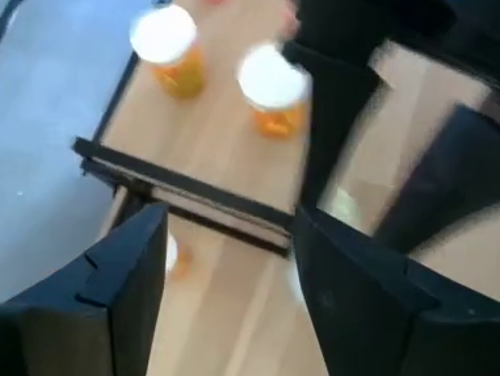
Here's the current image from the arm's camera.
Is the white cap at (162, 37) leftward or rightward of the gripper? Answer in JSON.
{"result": "left"}

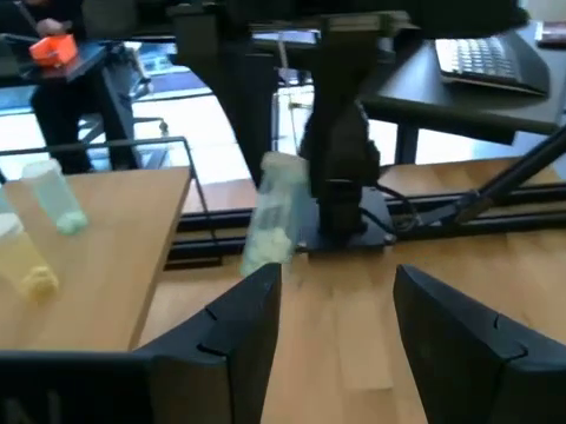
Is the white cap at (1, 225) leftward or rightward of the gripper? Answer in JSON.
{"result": "left"}

